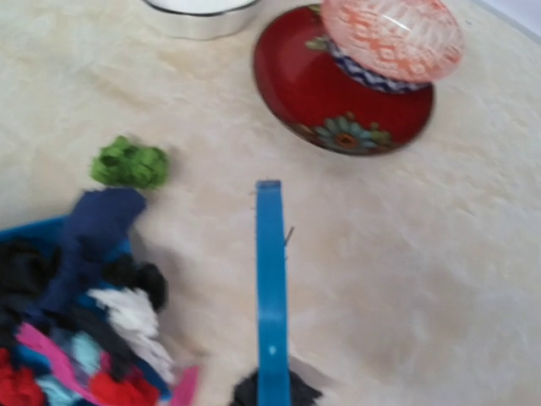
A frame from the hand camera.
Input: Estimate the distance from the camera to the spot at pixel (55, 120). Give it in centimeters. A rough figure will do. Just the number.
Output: 31
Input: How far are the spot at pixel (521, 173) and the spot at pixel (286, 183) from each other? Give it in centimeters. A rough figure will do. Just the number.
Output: 22
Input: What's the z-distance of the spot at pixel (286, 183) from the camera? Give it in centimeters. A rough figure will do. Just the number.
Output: 32
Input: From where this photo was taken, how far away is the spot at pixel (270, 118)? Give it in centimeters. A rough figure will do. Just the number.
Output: 34
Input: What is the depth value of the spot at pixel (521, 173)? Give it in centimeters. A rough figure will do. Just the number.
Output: 36
